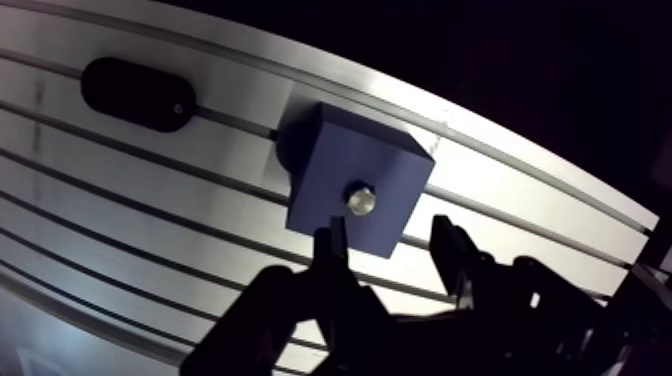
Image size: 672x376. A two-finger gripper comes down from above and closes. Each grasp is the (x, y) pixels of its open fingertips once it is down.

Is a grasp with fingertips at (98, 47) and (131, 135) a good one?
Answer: Yes

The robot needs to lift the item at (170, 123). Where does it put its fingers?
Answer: [[125, 136], [155, 48]]

